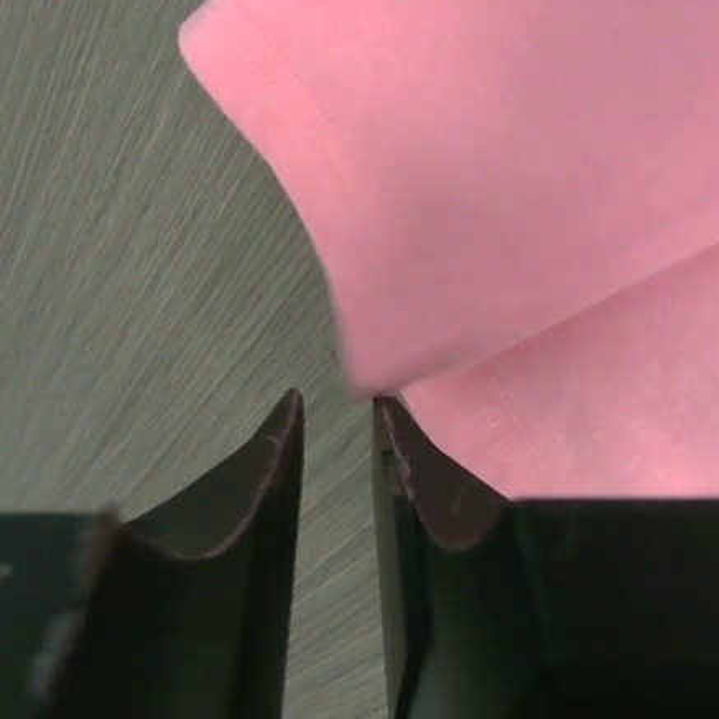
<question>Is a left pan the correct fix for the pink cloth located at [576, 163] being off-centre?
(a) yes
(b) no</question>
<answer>(b)</answer>
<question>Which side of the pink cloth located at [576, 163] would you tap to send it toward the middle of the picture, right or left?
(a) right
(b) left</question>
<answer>(a)</answer>
